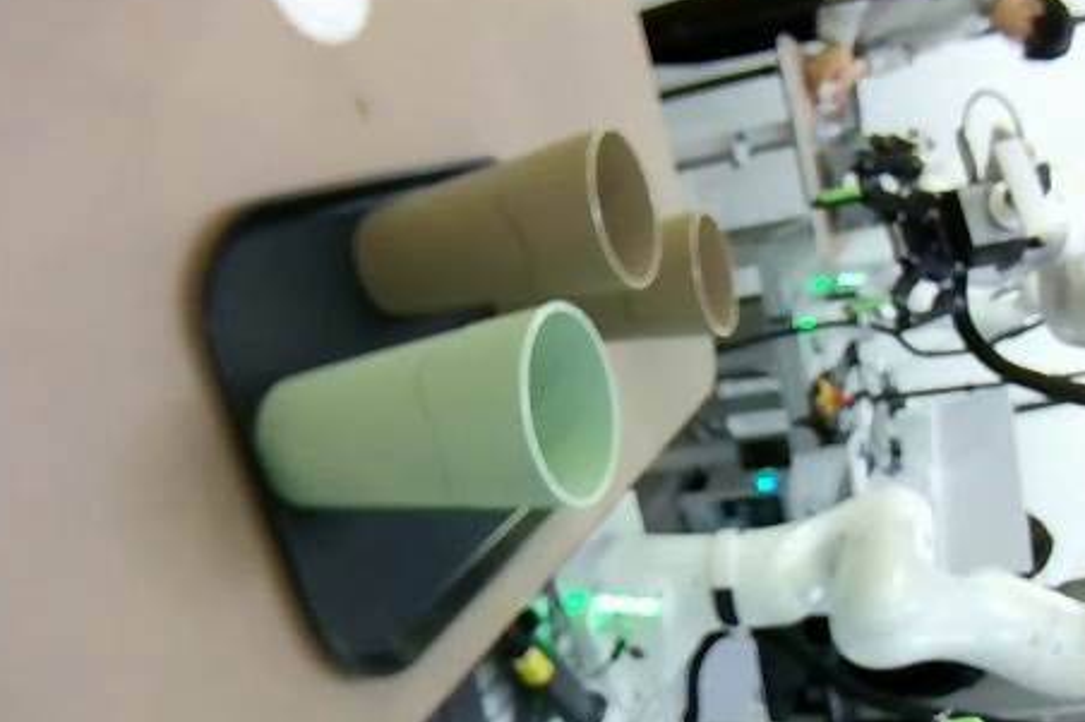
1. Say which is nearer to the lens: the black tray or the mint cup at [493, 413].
the mint cup
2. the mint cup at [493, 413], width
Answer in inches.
2.9 inches
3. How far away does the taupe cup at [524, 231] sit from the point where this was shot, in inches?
Roughly 16.6 inches from the viewpoint.
